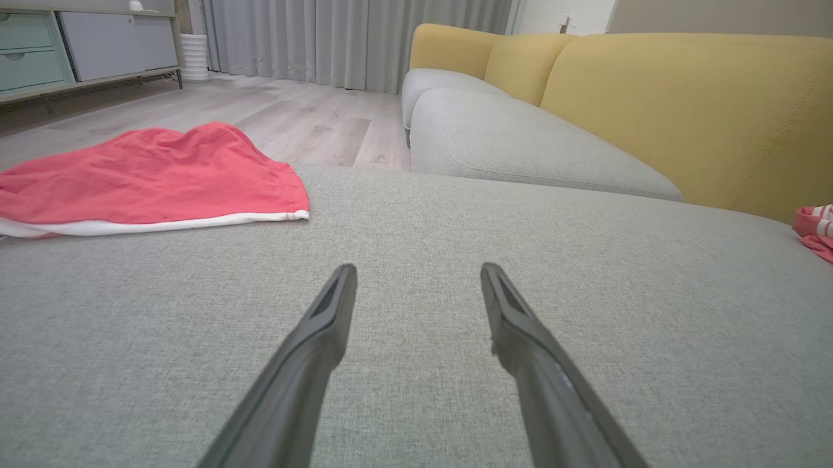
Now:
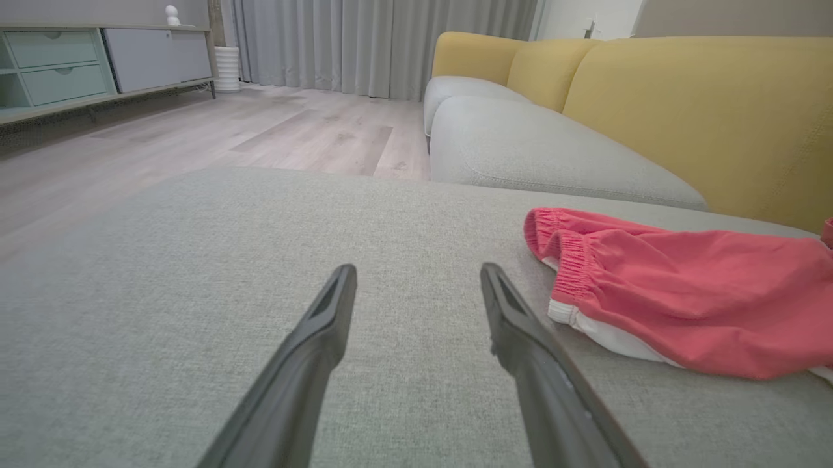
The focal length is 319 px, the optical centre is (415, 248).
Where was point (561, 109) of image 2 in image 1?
[539, 103]
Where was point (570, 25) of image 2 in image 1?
[546, 20]
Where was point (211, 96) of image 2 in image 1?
[177, 86]
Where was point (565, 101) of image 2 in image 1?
[543, 94]
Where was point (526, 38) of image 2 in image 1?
[502, 32]
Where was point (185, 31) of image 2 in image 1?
[149, 17]
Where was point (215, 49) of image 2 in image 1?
[181, 37]
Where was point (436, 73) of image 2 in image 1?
[413, 65]
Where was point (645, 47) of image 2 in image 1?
[621, 43]
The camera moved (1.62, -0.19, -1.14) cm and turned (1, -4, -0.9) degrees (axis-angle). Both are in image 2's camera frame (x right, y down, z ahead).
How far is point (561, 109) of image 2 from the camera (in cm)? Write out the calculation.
Same point in image 1: (539, 103)
Lens distortion: small
Without the rotation = (539, 103) rotated by (-1, 4, 0.9) degrees = (567, 108)
Shift in x = 567 - 561 = 6 px, too small to triangulate
Depth by eye ~ 161.2 cm
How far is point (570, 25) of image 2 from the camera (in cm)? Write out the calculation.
Same point in image 1: (546, 20)
Lens distortion: too large to triangulate
Depth by eye ~ 229.0 cm
